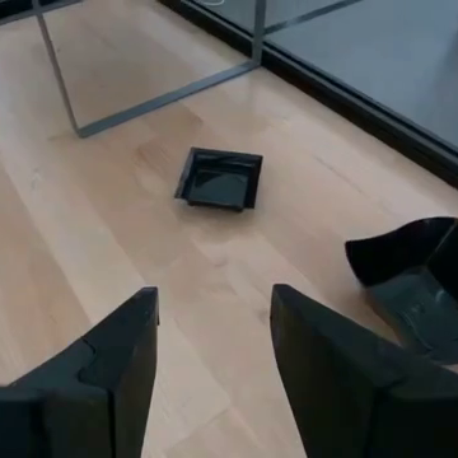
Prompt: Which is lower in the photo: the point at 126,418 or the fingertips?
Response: The point at 126,418 is lower in the photo.

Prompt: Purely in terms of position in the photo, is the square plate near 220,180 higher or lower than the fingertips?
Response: In the photo, the square plate near 220,180 appears higher than the fingertips.

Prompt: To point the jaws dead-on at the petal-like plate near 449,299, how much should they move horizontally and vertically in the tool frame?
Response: It's 17.3cm to the right and 8.1cm down.

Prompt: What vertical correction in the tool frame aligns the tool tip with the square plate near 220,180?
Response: Move the gripper 2.4cm down.

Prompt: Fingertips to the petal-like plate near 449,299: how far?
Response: roughly 23.7cm

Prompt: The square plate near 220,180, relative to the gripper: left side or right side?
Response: Right, judging by the image.

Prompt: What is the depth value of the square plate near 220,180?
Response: It's 34.2cm away.

